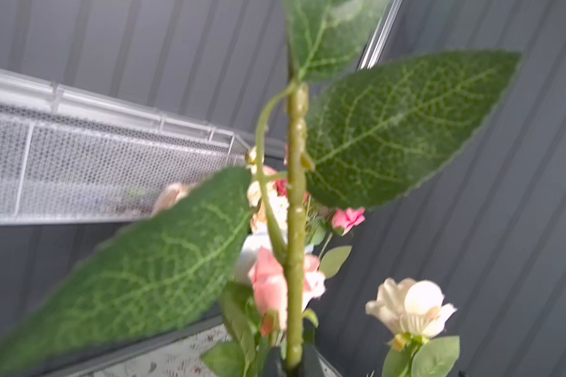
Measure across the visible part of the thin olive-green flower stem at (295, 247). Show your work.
True size ≈ 6.8 cm
Opposite edges: (293, 369), (299, 83)
Apparent size = sqrt((299 - 293)^2 + (369 - 83)^2) = 286 px
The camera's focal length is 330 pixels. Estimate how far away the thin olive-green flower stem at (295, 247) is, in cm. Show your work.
Depth = focal length * true size / apparent size = 330 * 6.8 / 286 = 7.8 cm
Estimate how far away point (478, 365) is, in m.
0.69
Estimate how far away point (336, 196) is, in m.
0.09
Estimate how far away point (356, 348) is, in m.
0.87
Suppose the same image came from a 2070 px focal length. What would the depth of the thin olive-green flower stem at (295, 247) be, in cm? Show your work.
Depth = focal length * true size / apparent size = 2070 * 6.8 / 286 = 49.2 cm
